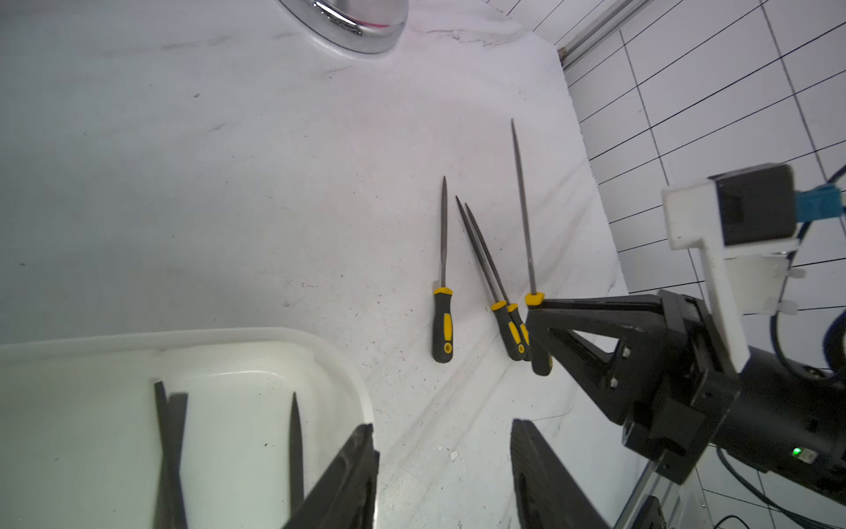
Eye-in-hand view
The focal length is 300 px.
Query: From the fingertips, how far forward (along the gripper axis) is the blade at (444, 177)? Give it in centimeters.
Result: Around 26.7 cm.
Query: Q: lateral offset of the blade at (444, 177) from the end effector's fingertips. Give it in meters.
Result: Right by 0.010 m.
